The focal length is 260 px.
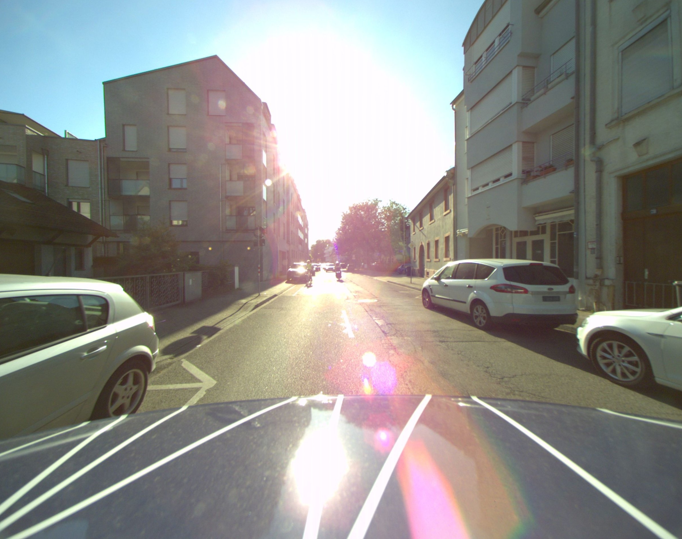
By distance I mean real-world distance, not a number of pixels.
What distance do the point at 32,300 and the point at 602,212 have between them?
35.2ft

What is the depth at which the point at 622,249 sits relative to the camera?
654cm

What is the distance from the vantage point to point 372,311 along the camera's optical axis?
848 centimetres

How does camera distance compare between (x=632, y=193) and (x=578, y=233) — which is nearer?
(x=632, y=193)

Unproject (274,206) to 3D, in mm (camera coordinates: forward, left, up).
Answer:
(25486, 6493, 6165)

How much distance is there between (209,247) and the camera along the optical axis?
20414 millimetres

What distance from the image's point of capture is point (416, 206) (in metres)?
24.0

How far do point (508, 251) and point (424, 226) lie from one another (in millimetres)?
12459

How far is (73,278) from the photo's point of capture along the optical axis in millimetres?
13009

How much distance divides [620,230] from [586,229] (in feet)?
2.51

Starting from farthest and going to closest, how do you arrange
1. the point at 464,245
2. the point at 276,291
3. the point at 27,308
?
the point at 276,291, the point at 464,245, the point at 27,308

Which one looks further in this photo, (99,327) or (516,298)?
(516,298)

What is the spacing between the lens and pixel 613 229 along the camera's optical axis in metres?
6.60

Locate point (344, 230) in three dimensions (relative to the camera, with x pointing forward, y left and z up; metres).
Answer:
(67.48, -0.90, 10.21)

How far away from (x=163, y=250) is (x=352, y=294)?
963cm

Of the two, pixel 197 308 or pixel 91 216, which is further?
pixel 91 216

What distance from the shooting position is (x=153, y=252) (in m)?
12.2

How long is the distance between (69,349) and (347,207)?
64017mm

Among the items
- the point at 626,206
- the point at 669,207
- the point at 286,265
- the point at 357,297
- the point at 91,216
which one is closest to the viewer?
the point at 669,207

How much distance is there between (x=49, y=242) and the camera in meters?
11.7

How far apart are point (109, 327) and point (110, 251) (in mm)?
23471

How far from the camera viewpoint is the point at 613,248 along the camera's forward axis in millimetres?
6582

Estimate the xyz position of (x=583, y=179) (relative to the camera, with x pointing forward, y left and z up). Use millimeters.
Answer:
(7293, -6868, 2535)
